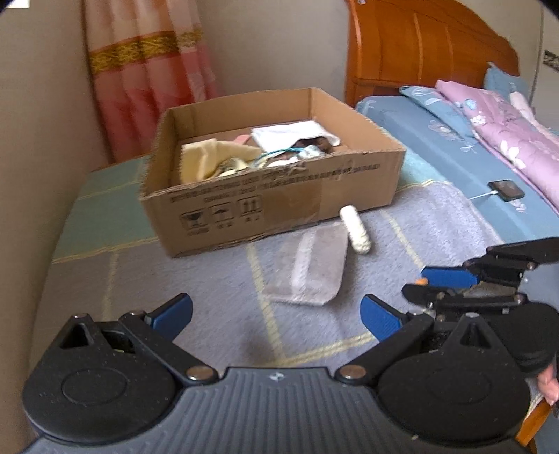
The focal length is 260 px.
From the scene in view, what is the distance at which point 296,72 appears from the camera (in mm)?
971

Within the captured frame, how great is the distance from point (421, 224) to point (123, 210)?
360 mm

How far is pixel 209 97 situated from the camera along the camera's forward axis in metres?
0.708

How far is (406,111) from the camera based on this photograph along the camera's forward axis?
840mm

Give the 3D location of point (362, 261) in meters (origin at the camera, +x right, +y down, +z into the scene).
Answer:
(0.079, 0.025, 0.232)

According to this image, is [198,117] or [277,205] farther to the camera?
[198,117]

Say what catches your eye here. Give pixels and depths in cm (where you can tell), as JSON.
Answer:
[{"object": "beige wall", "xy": [31, 175]}, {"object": "flat grey pouch", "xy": [311, 269], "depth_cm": 19.3}, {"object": "white cable", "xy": [493, 192]}, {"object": "wooden headboard", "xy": [419, 52], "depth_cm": 84.6}]

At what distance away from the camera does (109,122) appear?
1.671 ft

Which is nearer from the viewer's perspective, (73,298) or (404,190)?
(73,298)

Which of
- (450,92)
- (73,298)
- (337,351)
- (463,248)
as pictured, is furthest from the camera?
(450,92)

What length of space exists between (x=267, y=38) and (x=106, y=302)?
1.065m

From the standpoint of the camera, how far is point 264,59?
0.892 m

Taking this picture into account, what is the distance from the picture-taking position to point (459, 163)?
1.936ft

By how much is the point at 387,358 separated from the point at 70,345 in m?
0.106

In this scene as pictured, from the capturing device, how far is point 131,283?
0.711 ft

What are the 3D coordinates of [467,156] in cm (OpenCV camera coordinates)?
(59.2, -24.3, 62.2)

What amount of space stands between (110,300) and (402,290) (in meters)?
0.262

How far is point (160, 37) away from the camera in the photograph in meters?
0.439
